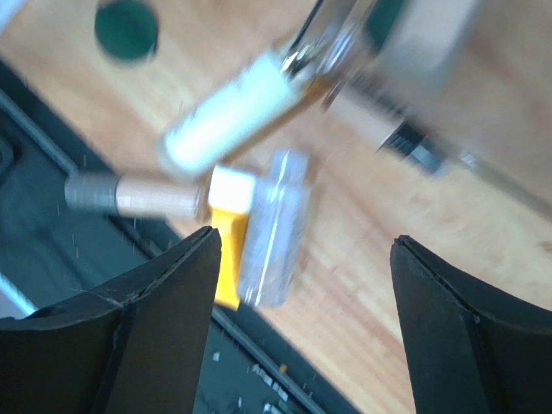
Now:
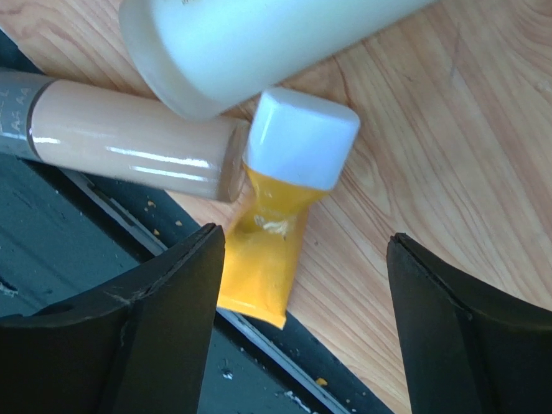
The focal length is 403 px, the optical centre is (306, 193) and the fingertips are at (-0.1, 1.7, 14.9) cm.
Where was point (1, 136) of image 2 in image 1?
[103, 198]
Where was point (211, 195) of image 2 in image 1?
[192, 219]
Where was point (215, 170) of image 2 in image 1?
[193, 206]
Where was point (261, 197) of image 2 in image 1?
[214, 219]
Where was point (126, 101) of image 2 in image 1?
[153, 180]
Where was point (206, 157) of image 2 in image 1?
[189, 200]
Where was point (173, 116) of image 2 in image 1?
[175, 185]
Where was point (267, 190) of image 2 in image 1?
[217, 215]
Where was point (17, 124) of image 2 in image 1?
[110, 192]
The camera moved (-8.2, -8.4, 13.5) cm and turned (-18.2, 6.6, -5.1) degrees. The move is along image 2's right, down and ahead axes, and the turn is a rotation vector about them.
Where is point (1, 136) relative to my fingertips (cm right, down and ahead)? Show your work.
Same point in image 1: (103, 198)
Lens distortion: small
Without the rotation = (103, 198) rotated by (18.2, -6.6, 5.1) degrees = (33, 38)
Shift in y = 38 - 136 = -98 px
Pixels from centre = 38 - 193 = -155 px
Depth = (focal length * move down - pixels from centre * move ahead) / shift = (403 * (-8.4) - (-155) * 13.5) / (-98) = (-3385.2 - (-2092.5)) / (-98) = -1292.7 / (-98) = 13.2 cm
Right of the camera = (x - centre x) * depth / focal length = (1 - 306) * 13.2 / 403 = -10.0 cm
Down from the camera = (y - centre y) * depth / focal length = (136 - 193) * 13.2 / 403 = -1.9 cm
From the fingertips = (right, down, depth) - fingertips = (-10.0, -1.9, 13.2) - (-0.1, 1.7, 14.9) = (-9.9, -3.6, -1.7) cm
Between the fingers? no
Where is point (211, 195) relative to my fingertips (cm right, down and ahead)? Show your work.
Same point in image 1: (192, 219)
Lens distortion: small
Without the rotation = (192, 219) rotated by (18.2, -6.6, 5.1) degrees = (138, 74)
Shift in y = 74 - 195 = -121 px
Pixels from centre = 74 - 193 = -119 px
Depth = (focal length * move down - pixels from centre * move ahead) / shift = (403 * (-8.4) - (-119) * 13.5) / (-121) = (-3385.2 - (-1606.5)) / (-121) = -1778.7 / (-121) = 14.7 cm
Right of the camera = (x - centre x) * depth / focal length = (211 - 306) * 14.7 / 403 = -3.5 cm
Down from the camera = (y - centre y) * depth / focal length = (195 - 193) * 14.7 / 403 = 0.1 cm
From the fingertips = (right, down, depth) - fingertips = (-3.5, 0.1, 14.7) - (-0.1, 1.7, 14.9) = (-3.4, -1.6, -0.2) cm
Between the fingers? maybe
